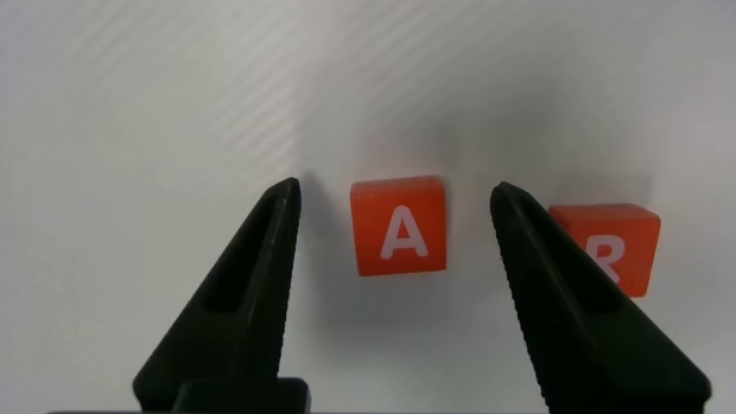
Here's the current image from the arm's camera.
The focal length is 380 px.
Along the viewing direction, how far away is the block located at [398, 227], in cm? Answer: Somewhere near 12.3 cm.
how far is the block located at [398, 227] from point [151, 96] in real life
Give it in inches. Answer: Somewhere around 3.6 in.
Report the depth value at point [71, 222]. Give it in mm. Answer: Depth: 139 mm.
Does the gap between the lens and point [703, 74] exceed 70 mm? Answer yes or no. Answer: yes
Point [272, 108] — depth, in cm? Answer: It's 12.7 cm away.
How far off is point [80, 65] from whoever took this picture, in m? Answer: Depth: 0.123 m.
